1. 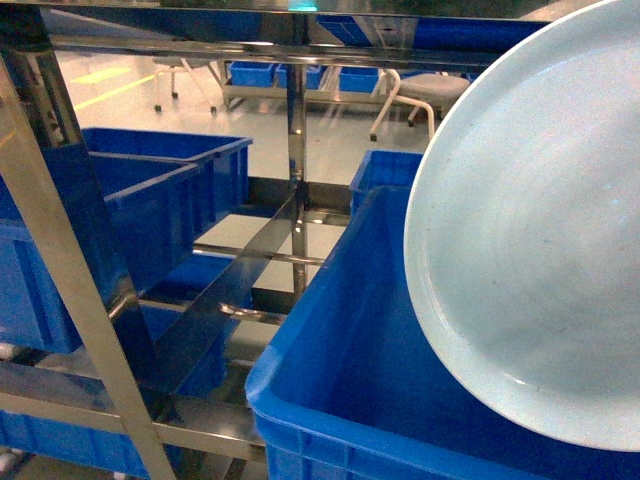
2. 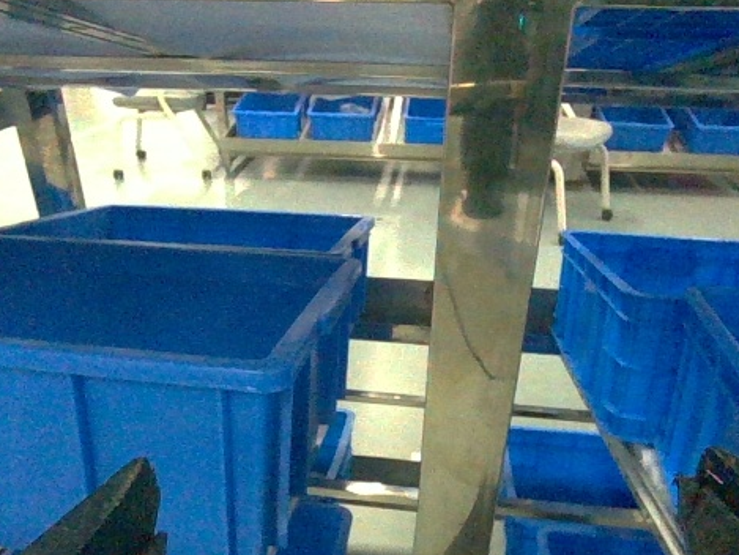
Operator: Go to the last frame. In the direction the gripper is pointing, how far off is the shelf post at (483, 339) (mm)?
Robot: 150 mm
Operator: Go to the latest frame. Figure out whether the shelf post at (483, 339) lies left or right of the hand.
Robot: right
